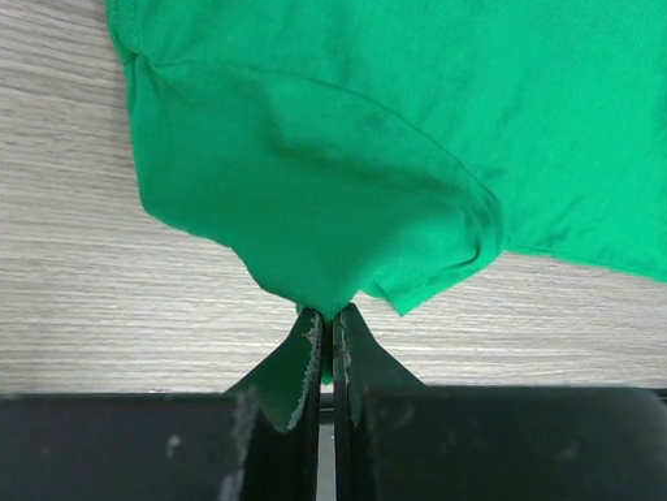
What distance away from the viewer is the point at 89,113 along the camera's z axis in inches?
7.56

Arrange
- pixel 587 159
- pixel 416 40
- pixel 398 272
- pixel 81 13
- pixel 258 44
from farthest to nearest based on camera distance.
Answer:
pixel 587 159, pixel 398 272, pixel 416 40, pixel 258 44, pixel 81 13

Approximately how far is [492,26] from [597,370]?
248 millimetres

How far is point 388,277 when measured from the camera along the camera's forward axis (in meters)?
0.250

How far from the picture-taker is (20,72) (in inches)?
7.11

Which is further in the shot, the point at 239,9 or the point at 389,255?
the point at 389,255

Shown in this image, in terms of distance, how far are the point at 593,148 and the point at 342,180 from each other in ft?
0.482

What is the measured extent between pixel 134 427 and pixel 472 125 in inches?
9.37

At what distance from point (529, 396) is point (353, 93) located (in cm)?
20.2

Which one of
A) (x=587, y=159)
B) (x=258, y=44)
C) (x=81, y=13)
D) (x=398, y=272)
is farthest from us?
(x=587, y=159)

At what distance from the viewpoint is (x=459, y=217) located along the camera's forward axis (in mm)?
251

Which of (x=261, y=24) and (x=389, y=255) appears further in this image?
(x=389, y=255)

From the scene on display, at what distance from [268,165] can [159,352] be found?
0.101 meters

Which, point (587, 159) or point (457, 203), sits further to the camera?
point (587, 159)

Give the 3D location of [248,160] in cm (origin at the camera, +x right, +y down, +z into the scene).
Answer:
(-3.5, -3.7, 21.3)

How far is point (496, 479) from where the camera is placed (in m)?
0.031

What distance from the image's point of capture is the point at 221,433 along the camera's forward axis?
0.033 meters

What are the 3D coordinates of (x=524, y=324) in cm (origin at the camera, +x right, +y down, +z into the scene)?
(11.7, 4.5, 31.0)

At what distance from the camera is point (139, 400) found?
34 mm

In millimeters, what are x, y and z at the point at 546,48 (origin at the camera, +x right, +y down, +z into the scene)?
(103, -98, 243)

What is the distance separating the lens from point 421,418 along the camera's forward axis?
0.112 ft

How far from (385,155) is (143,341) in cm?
13.9

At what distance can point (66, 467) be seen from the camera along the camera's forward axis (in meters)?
0.031
